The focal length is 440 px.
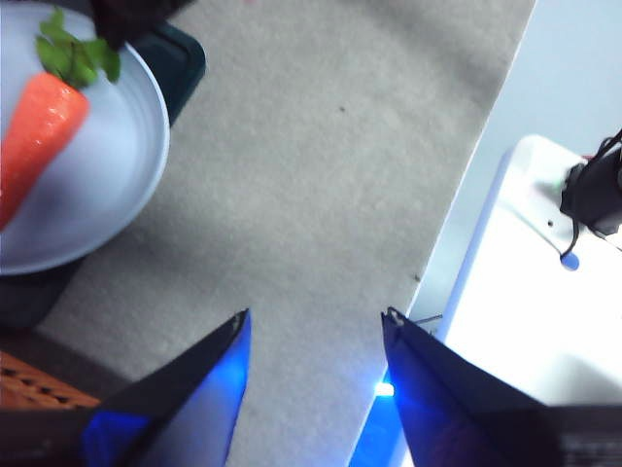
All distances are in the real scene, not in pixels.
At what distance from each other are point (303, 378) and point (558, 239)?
10.25 inches

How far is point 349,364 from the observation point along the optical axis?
34.3 centimetres

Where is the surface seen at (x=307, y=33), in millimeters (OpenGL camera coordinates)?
(-10, 187, -412)

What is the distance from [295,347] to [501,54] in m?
0.36

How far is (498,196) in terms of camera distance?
40.4 cm

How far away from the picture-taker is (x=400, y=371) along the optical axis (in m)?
0.09

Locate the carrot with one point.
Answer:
(40, 126)

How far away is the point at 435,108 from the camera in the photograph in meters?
0.42

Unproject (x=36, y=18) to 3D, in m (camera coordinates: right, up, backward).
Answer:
(-0.215, 0.164, -0.336)

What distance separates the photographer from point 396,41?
431mm

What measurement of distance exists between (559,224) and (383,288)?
7.09 inches

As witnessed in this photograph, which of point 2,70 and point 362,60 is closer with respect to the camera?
point 2,70

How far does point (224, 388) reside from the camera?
85mm

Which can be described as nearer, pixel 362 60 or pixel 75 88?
pixel 75 88

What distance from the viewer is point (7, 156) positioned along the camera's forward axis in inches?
11.45

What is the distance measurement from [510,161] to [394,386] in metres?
0.39

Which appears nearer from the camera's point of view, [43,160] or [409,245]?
[43,160]

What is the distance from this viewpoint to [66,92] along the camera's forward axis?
30.1 centimetres
